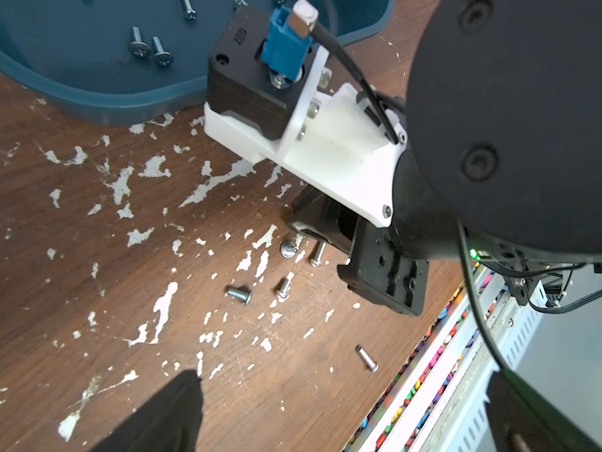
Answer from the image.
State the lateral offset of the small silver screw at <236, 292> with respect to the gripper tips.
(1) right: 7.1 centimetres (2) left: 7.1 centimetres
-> (2)
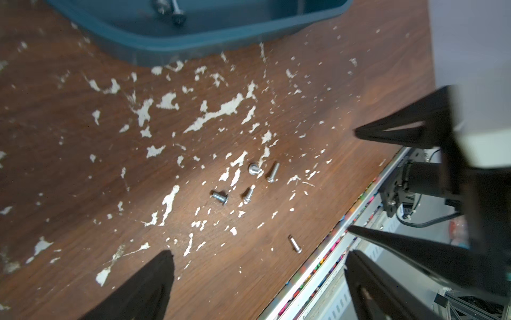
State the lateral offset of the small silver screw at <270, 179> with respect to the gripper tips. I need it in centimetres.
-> Right: 1.5 centimetres
